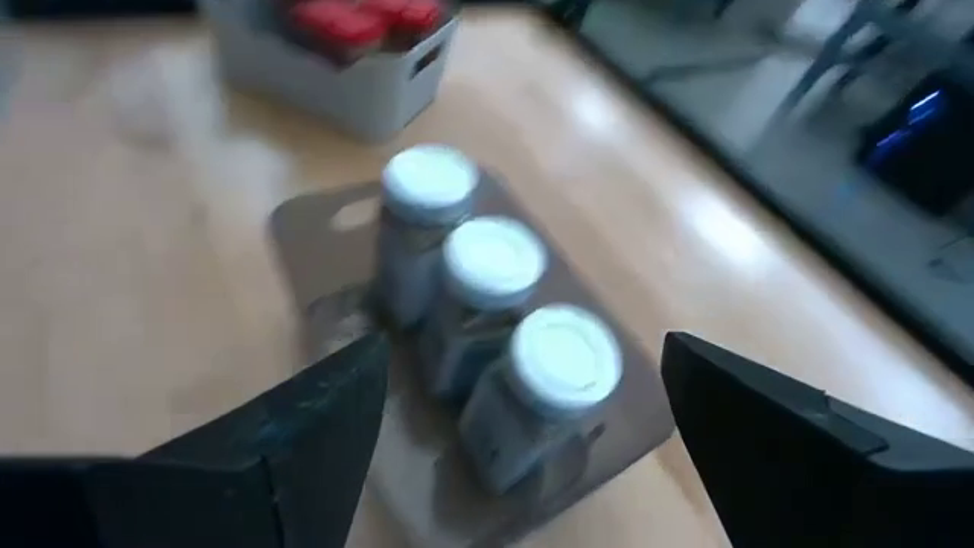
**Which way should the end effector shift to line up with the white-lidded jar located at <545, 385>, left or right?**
right

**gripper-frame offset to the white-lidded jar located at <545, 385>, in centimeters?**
right by 1.3; down by 5.1; forward by 6.7

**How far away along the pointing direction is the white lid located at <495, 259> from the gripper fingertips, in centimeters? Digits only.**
11.7

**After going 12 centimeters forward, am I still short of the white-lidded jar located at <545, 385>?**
no

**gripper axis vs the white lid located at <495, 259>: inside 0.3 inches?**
no

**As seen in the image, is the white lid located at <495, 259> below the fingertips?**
no

